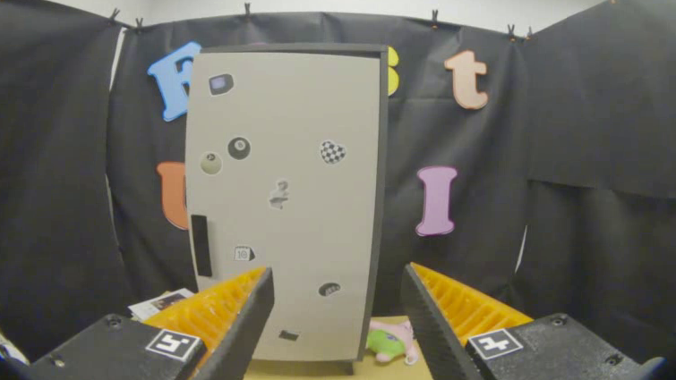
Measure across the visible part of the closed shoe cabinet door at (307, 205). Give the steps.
True size ≈ 37.7 cm
Edges: (186, 200), (379, 208)
Size in pixels = sqrt((379 - 186)^2 + (208 - 200)^2) = 193 px
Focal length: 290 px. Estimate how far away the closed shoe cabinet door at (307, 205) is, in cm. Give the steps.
Distance from the camera = focal length * true size / size in pixels = 290 * 37.7 / 193 = 56.6 cm
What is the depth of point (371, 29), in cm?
110.2
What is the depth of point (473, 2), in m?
1.117
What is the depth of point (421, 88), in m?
1.122
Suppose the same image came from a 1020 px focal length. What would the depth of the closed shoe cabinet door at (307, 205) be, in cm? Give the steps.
Distance from the camera = focal length * true size / size in pixels = 1020 * 37.7 / 193 = 199.2 cm
